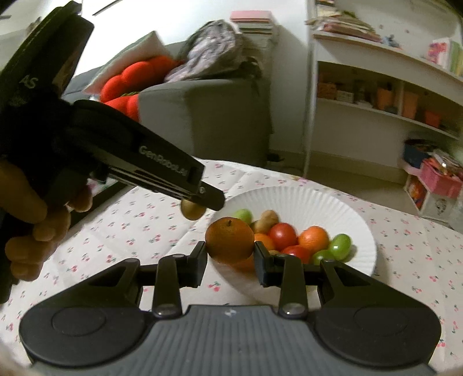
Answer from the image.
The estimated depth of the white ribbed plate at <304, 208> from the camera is 12.1 in.
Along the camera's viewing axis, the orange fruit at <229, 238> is 5.1 in out.
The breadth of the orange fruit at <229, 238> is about 1.2 in.
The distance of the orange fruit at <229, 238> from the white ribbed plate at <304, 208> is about 8.3 in.
